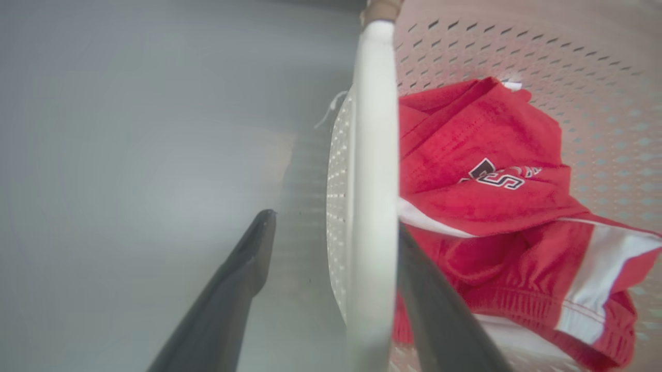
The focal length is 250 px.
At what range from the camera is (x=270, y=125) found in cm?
22.7

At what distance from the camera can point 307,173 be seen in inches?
9.21

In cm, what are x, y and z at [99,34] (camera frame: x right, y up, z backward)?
(-19.2, 13.6, -19.8)

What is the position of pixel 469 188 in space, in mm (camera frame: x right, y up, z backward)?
(93, 7, -172)

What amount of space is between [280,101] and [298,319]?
0.199 meters

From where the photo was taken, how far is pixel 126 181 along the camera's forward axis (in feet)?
0.668

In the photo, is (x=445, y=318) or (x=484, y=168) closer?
(x=445, y=318)

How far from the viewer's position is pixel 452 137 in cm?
17.9

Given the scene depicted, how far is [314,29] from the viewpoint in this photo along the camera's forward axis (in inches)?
9.24

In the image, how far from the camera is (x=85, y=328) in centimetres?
19.6

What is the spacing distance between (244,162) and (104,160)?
0.110 meters

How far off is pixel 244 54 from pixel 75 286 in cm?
23.9

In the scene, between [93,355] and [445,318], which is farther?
[93,355]

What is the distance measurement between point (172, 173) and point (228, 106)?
0.245 ft

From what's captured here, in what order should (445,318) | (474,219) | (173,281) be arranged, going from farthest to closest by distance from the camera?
(173,281) > (474,219) > (445,318)

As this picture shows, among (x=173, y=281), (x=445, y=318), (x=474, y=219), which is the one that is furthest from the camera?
(x=173, y=281)

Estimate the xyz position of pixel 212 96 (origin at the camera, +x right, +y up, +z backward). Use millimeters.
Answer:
(-103, 88, -217)

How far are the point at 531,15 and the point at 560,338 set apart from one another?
195 mm

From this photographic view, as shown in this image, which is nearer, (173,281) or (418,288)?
(418,288)

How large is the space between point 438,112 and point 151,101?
0.761 feet

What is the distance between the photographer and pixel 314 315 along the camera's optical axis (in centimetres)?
23.6

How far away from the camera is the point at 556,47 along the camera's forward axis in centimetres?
16.2

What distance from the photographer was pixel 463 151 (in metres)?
0.179
